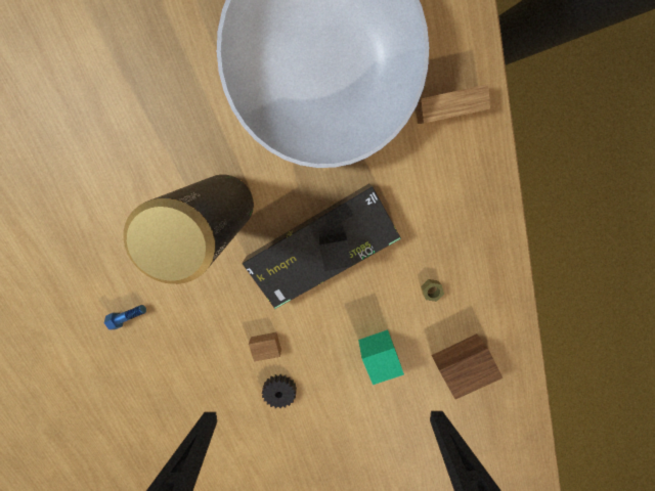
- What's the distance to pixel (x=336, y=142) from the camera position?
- 29.7 centimetres.
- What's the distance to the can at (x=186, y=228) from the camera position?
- 19.7 centimetres.
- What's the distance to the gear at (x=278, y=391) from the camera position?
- 38.1 centimetres.
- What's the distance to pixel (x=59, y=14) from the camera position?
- 27.9 centimetres.
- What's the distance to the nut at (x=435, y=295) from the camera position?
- 35.5 centimetres.
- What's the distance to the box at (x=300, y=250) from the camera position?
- 32.0 centimetres.
